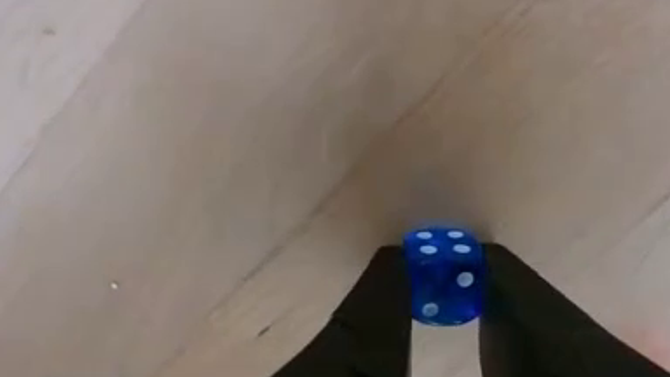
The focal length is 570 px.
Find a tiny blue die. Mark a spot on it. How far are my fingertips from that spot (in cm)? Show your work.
Where the fingertips would meet: pixel (427, 274), depth ≈ 11.0 cm
Tiny blue die: pixel (442, 278), depth ≈ 9.9 cm
Forward = object depth − fingertip depth = 9.9 − 11.0 = -1.1 cm
Right of the fingertips ≈ 0.2 cm
Down from the fingertips ≈ -0.1 cm
Straight-line distance = √(forward² + right² + down²) = √((-1.1)² + 0.2² + (-0.1)²) = 1.1 cm
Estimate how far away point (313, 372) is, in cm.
6.1
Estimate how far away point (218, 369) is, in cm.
12.4
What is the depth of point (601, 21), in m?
0.10
